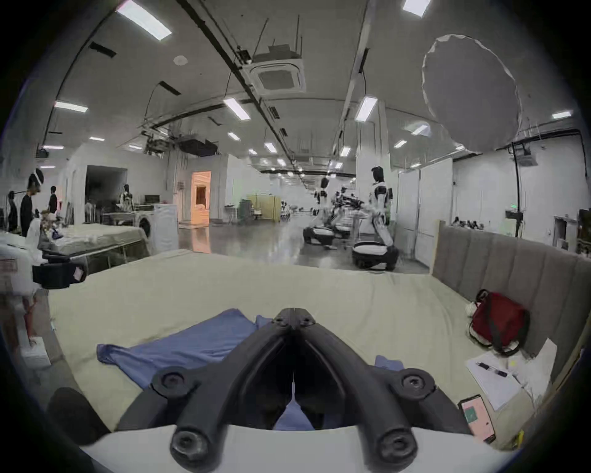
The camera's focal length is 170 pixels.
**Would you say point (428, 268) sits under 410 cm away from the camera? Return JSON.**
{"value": true}

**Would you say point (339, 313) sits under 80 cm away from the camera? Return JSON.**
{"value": true}

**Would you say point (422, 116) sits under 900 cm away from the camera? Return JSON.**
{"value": true}

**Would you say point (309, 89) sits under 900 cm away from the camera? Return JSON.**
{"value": true}

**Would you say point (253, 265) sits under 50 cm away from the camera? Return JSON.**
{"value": false}

